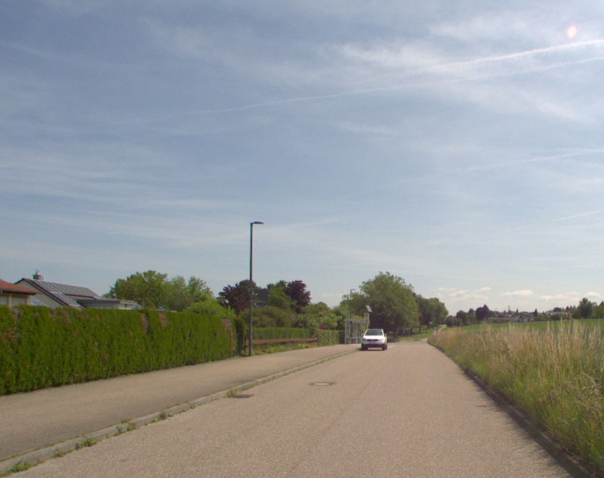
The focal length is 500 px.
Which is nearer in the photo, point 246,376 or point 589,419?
point 589,419

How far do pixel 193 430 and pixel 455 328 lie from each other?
1039 inches

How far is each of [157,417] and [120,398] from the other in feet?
6.97

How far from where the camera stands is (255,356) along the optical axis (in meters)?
24.5

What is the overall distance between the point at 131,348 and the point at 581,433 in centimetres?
1289

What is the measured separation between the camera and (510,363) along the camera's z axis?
9322mm

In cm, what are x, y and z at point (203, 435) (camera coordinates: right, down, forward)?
(-140, 283, 744)

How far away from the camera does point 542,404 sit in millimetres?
6037

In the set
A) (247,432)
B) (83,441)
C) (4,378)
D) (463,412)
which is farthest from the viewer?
(4,378)

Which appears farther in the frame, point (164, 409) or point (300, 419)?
point (164, 409)

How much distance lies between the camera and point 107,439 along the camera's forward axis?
7500mm

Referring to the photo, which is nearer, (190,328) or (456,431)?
(456,431)

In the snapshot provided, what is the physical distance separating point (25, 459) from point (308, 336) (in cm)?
3166

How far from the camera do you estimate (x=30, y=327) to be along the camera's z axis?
38.5ft

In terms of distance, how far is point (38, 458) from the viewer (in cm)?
629

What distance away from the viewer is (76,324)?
13092 millimetres

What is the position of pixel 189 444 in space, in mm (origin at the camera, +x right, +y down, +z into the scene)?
(-1456, 2711, 6833)

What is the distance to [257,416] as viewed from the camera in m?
8.84

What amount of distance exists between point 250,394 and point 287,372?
4.82 metres

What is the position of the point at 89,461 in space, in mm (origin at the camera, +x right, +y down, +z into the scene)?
(-2462, 2628, 6304)

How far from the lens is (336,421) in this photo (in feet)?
26.0

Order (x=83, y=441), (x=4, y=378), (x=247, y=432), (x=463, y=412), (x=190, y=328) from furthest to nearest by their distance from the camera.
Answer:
1. (x=190, y=328)
2. (x=4, y=378)
3. (x=463, y=412)
4. (x=247, y=432)
5. (x=83, y=441)

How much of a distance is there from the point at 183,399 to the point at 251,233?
14439 mm
